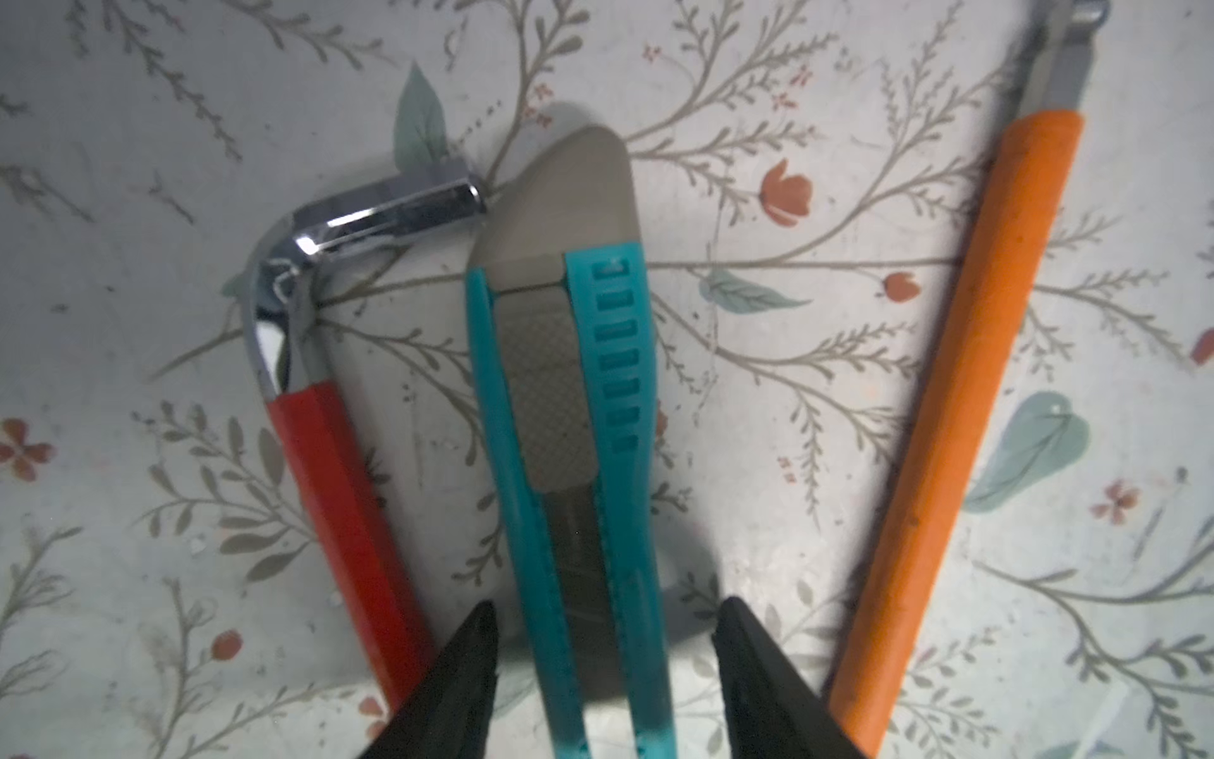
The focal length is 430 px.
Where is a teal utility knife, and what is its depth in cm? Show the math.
Position in the image: (558, 291)
Edges: (488, 454), (653, 441)
Span in the image = sqrt((653 - 488)^2 + (454 - 441)^2) = 166 px
True span: about 3.1 cm
Distance from the camera = focal length * true span / span in the image = 430 * 3.1 / 166 = 8.0 cm
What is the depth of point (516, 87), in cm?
8.3
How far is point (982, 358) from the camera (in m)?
0.09
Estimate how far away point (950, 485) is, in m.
0.09
